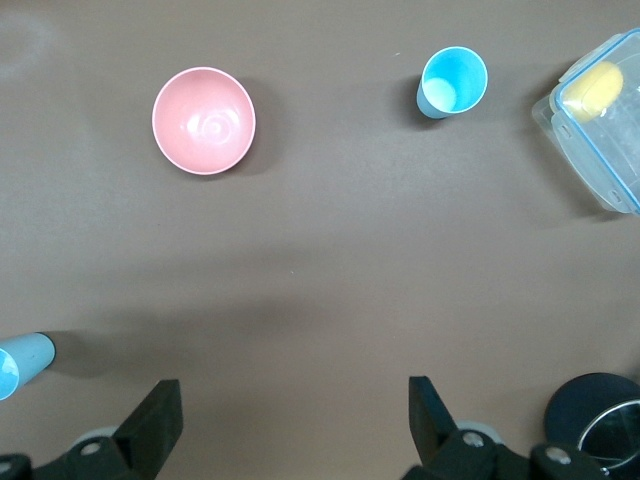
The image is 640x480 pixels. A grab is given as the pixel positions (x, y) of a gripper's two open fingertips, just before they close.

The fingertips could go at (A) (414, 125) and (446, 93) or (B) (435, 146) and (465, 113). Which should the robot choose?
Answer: A

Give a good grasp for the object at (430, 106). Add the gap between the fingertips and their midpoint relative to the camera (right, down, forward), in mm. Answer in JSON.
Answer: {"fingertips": [[423, 118], [438, 100]], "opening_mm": 29, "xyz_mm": [137, -167, 488]}

